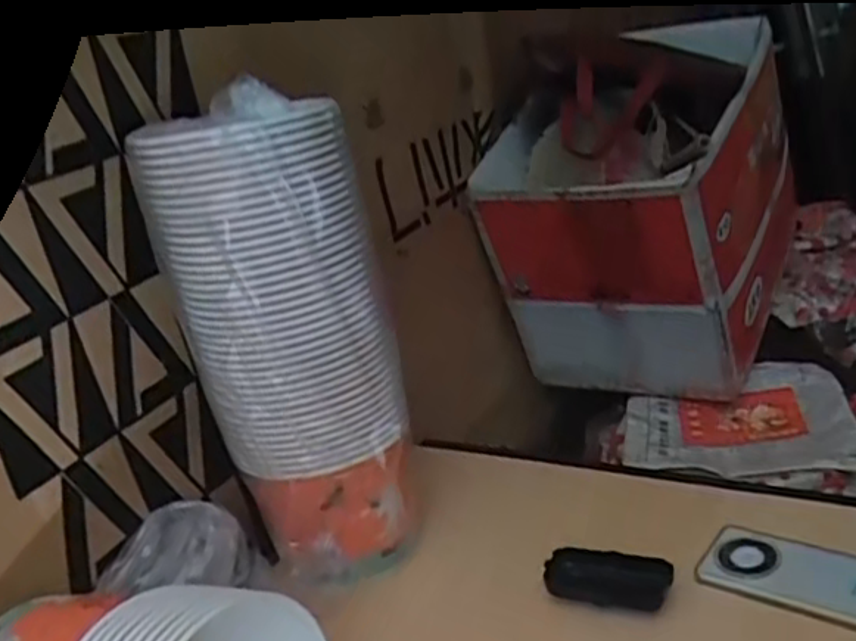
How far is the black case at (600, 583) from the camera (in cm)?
73.2
